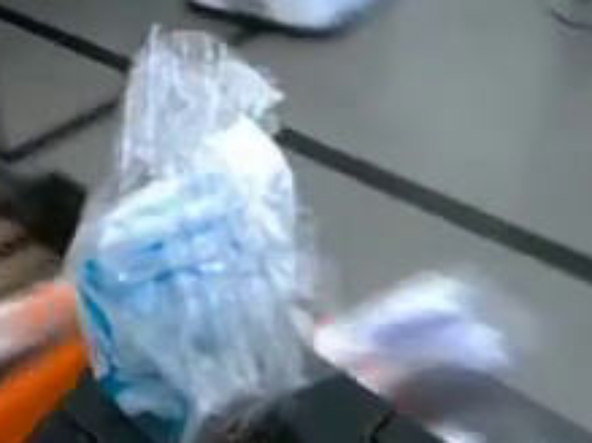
is the point at 558,58 behind the wrapped blue toothbrush at 193,279 depth-wise
Yes or no?
Answer:
yes
If I'm looking through this camera, how far away is the point at 344,168? Tell me briefly.
Answer:
It's about 6.5 feet away.
Camera-to-point at 344,122 range? Tell me briefly.
Answer:
7.0 feet.
which is deeper the point at 355,263 or the point at 531,74
Tell me briefly.
Answer:
The point at 531,74 is more distant.
Distance of the point at 168,22 relative to the wrapped blue toothbrush at 193,279? Tell me briefly.
Answer:
Best guess: 8.4 feet.
What is the distance between the camera and the point at 168,22? Tell me briefly.
Answer:
The camera is 8.3 feet from the point at 168,22.
How far does the point at 458,336 lie from the point of view of this shot? Tell me briefly.
Answer:
Looks like 1.0 feet.
